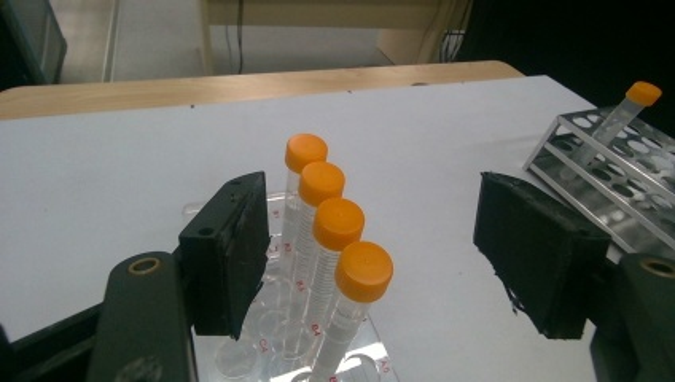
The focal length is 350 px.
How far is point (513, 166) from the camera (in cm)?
39.5
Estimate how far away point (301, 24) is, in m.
1.494
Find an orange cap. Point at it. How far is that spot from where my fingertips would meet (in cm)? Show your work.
Where the fingertips would meet: pixel (368, 210), depth ≈ 11.2 cm
Orange cap: pixel (363, 268), depth ≈ 12.5 cm
Ahead = object depth − fingertip depth = 12.5 − 11.2 = 1.3 cm
Right of the fingertips ≈ -0.1 cm
Down from the fingertips ≈ 2.2 cm
Straight-line distance = √(ahead² + right² + down²) = √(1.3² + (-0.1)² + 2.2²) = 2.6 cm
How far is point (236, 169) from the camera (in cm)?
32.4
